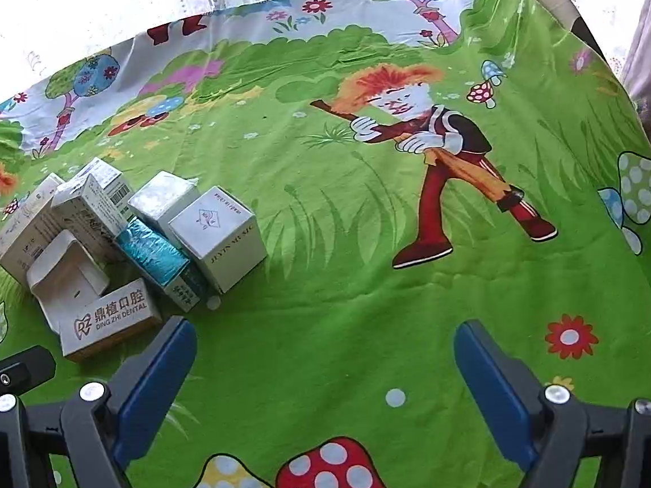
Q: Jaw opening for the white card cube box @ [215, 229]? Answer in a sentence.
A: To grasp the white card cube box @ [215, 229], the gripper must open about 4.2 cm.
